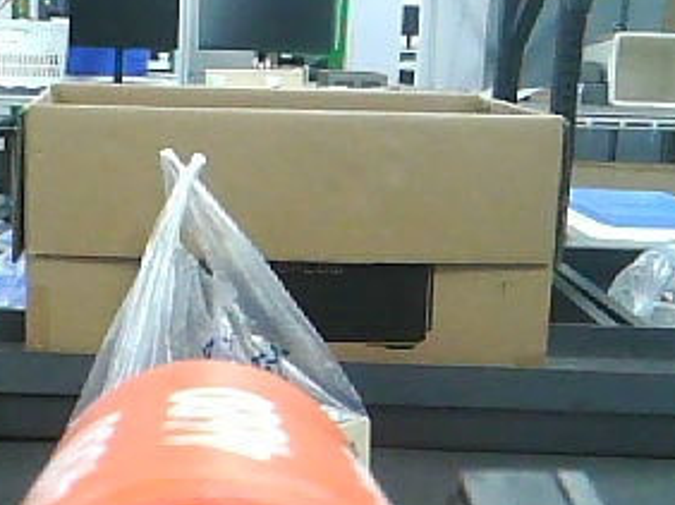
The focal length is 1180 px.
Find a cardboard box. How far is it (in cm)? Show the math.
Location: (400, 209)
Edges: (24, 214), (553, 231)
Apparent size = √((553 − 24)² + (231 − 214)²) = 529 px
Real size ≈ 43.9 cm
Distance from the camera = focal length × real size ÷ apparent size = 1180 × 43.9 ÷ 529 = 97.9 cm
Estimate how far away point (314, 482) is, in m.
0.09
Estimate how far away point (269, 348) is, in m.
0.83
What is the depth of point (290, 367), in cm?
79.8
